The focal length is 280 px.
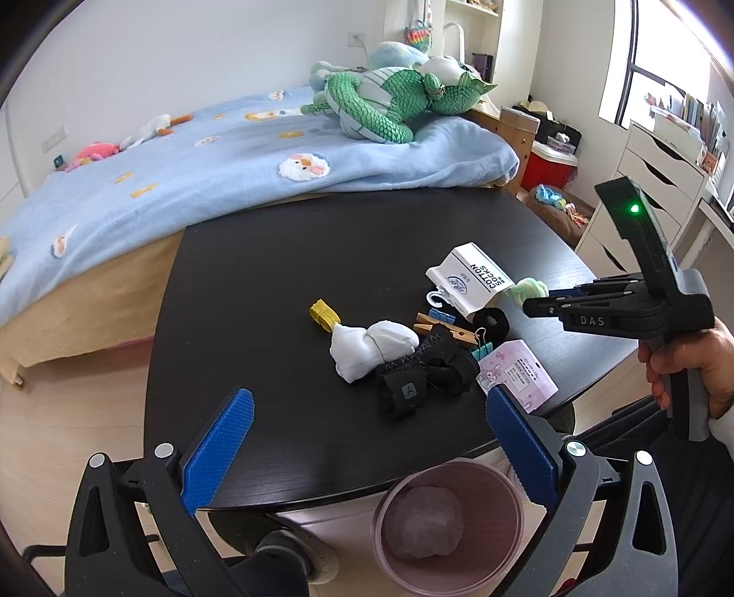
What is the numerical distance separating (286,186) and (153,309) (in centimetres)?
37.8

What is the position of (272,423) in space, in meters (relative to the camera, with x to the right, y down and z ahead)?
(-0.076, 0.086, 0.197)

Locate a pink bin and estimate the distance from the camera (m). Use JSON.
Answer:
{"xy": [447, 524], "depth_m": 0.409}

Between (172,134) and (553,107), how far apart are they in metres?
2.080

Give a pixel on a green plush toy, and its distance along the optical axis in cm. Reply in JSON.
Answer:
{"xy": [390, 101], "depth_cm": 44.1}

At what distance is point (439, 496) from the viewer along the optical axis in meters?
0.438

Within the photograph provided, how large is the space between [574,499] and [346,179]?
45.7 centimetres

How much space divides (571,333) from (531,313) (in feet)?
0.317

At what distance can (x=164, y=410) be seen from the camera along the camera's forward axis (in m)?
0.190

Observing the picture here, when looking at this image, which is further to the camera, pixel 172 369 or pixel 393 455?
pixel 172 369

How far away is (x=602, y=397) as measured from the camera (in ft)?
2.018

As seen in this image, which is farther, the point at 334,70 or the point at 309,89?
the point at 309,89

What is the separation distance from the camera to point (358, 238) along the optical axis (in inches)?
13.68

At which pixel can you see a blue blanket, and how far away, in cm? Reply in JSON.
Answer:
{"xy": [207, 170], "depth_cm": 41.1}

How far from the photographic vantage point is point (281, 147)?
1.676 feet

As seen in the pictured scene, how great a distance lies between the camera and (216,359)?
8.99 inches

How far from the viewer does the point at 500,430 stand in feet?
0.311

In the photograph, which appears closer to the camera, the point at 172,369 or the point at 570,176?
the point at 172,369

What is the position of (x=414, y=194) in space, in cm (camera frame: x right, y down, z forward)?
(7.3, -19.3, 43.5)

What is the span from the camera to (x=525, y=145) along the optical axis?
43.8 cm

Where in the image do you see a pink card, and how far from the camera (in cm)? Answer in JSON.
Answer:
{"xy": [516, 374], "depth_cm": 20.9}
